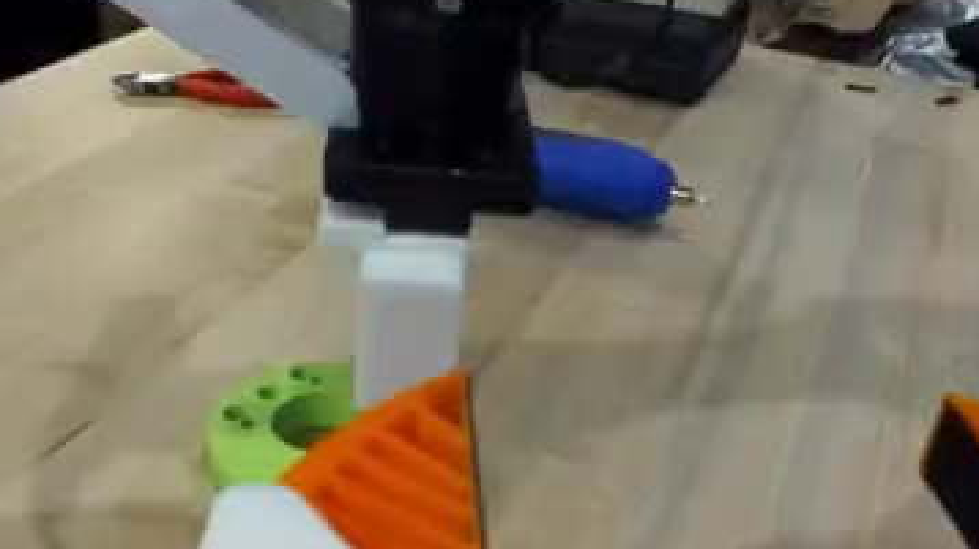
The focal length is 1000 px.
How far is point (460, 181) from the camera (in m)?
0.297
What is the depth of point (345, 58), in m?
0.312
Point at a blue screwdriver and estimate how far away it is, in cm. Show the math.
Position in the image: (611, 184)
Edges: (610, 218), (625, 143)
Apparent size = sqrt((625 - 610)^2 + (218 - 143)^2) = 76 px
Actual size ≈ 4.5 cm
Distance = focal length * actual size / apparent size = 1000 * 4.5 / 76 = 59.2 cm
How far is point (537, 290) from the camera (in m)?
0.549
